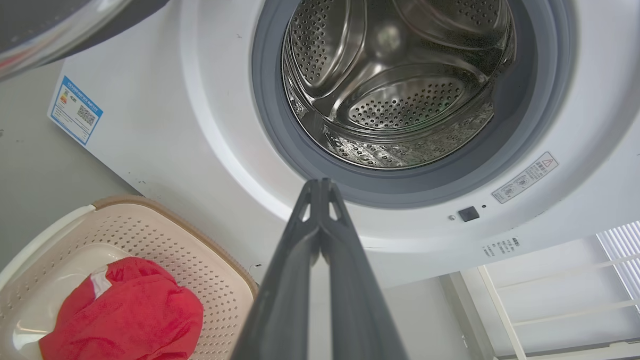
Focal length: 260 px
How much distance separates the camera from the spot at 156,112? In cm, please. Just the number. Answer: 36.3
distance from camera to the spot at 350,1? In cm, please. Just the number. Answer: 56.4
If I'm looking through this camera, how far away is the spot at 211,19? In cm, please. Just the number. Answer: 29.1
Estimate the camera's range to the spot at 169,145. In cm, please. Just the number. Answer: 39.7
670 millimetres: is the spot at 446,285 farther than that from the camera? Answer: Yes.
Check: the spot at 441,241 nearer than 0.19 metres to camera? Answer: No.
